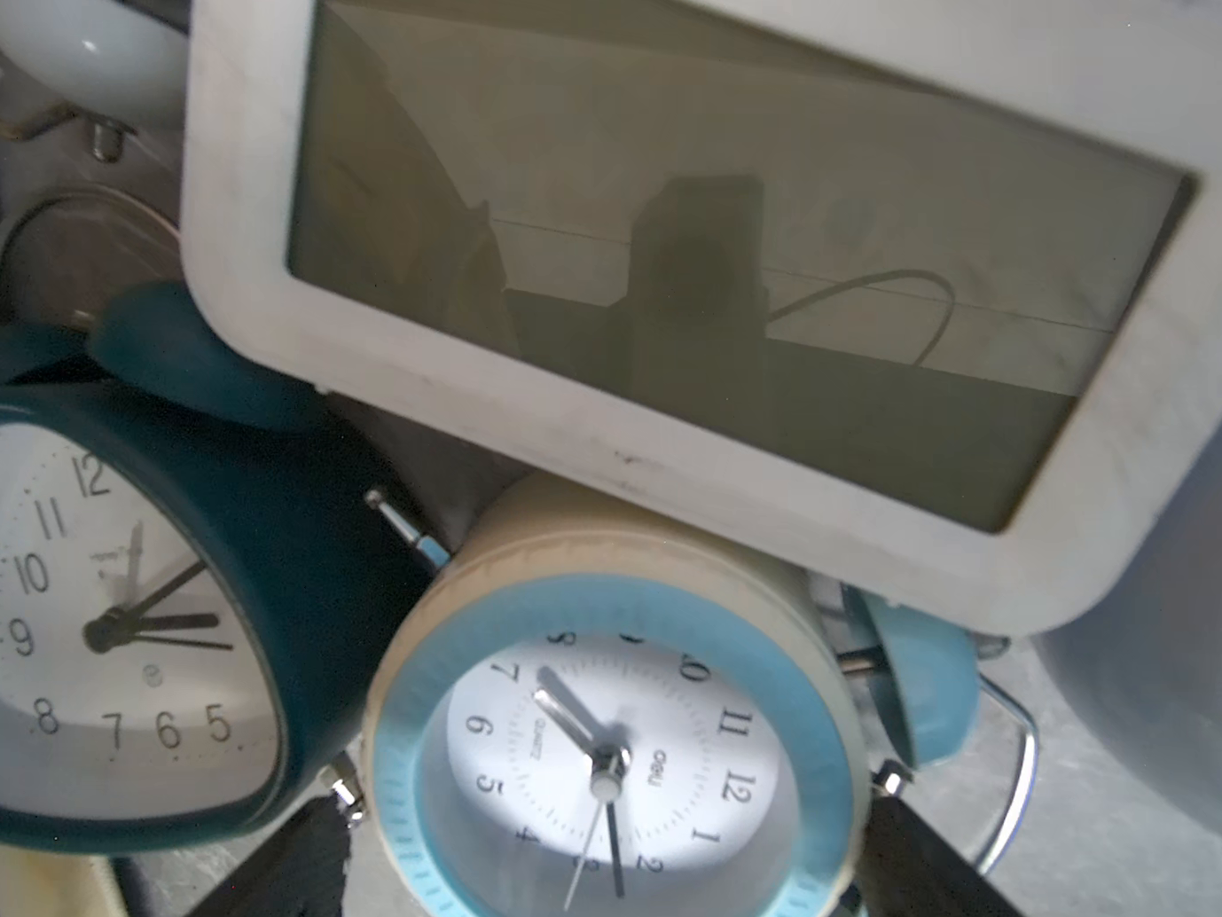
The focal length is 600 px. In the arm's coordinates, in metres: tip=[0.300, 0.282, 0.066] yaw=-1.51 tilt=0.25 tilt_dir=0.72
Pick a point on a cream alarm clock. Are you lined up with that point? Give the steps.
Cream alarm clock: at (614, 763)
Spot straight below the gripper: (614, 797)
Gap right in the picture ~ 0.000 m
Gap up in the picture ~ 0.005 m
Picture right, in the arm's axes = (cos(yaw), sin(yaw)) = (cos(-1.51), sin(-1.51)) = (0.061, -0.998)
Picture up, in the arm's axes = (-sin(yaw), cos(yaw)) = (0.998, 0.061)
Move = gap right * picture right + gap up * picture up = 0.000 * (0.061, -0.998) + 0.005 * (0.998, 0.061) = (0.005, 0.000) m
Target = tip + move = (0.300, 0.282) + (0.005, 0.000) = (0.305, 0.282) m
Distance to move = sqrt(0.005**2 + 0.000**2) = 0.005 m
Lined up (within 0.02 m)? 0.005 < 0.02, so yes
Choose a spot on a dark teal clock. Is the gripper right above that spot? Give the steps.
Dark teal clock: at (83, 618)
Spot straight below the gripper: (614, 797)
Gap right in the picture ~ -0.100 m
Gap up in the picture ~ 0.023 m
Picture right, in the arm's axes = (cos(yaw), sin(yaw)) = (cos(-1.51), sin(-1.51)) = (0.061, -0.998)
Picture up, in the arm's axes = (-sin(yaw), cos(yaw)) = (0.998, 0.061)
Move = gap right * picture right + gap up * picture up = -0.100 * (0.061, -0.998) + 0.023 * (0.998, 0.061) = (0.017, 0.101) m
Target = tip + move = (0.300, 0.282) + (0.017, 0.101) = (0.317, 0.383) m
Distance to move = sqrt(0.017**2 + 0.101**2) = 0.102 m
Lined up (within 0.02 m)? 0.102 >= 0.02, so no
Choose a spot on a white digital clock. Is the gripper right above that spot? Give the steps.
White digital clock: at (692, 277)
Spot straight below the gripper: (614, 797)
Gap right in the picture ~ 0.010 m
Gap up in the picture ~ 0.079 m
Picture right, in the arm's axes = (cos(yaw), sin(yaw)) = (cos(-1.51), sin(-1.51)) = (0.061, -0.998)
Picture up, in the arm's axes = (-sin(yaw), cos(yaw)) = (0.998, 0.061)
Move = gap right * picture right + gap up * picture up = 0.010 * (0.061, -0.998) + 0.079 * (0.998, 0.061) = (0.079, -0.005) m
Target = tip + move = (0.300, 0.282) + (0.079, -0.005) = (0.379, 0.277) m
Distance to move = sqrt(0.079**2 + (-0.005)**2) = 0.079 m
Lined up (within 0.02 m)? 0.079 >= 0.02, so no
